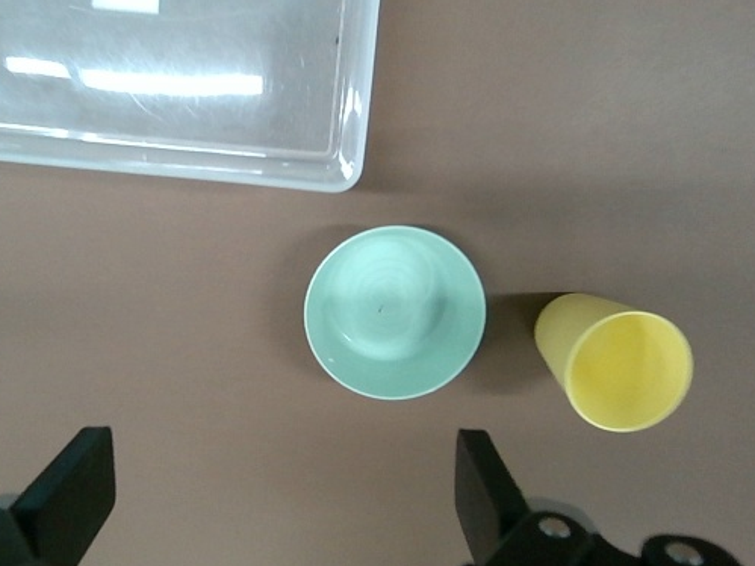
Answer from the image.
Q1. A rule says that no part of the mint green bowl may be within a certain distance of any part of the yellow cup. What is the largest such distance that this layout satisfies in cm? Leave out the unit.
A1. 4.1

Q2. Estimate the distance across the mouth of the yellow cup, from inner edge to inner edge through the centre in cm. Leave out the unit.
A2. 7.0

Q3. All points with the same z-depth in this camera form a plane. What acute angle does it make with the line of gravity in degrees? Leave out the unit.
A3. 74

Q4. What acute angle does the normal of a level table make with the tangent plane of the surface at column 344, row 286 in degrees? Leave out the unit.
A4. 88

